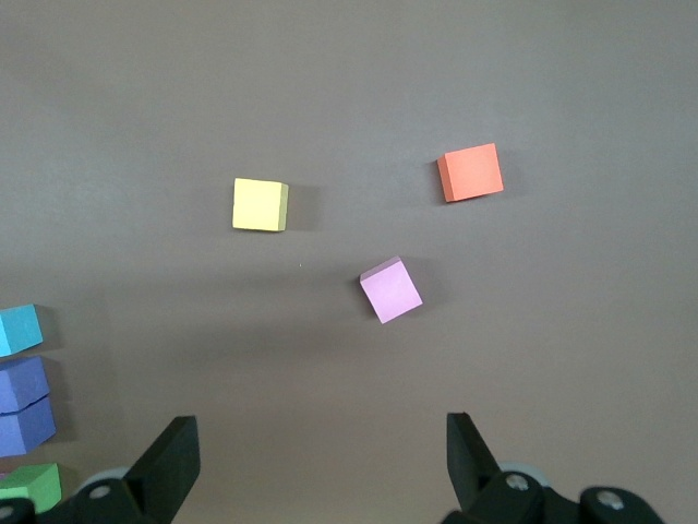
How far away from the viewer does the yellow cube at pixel (260, 201) sit? [mm]
=> 530 millimeters
What width must the gripper clear to close on the orange cube at pixel (471, 174)? [mm]
=> 69 millimeters
I'm about to grab the pink cube at pixel (388, 288). How wide is it? [mm]
=> 58 millimeters
Farther one, the orange cube at pixel (471, 174) or the cyan block at pixel (20, 332)?
=> the cyan block
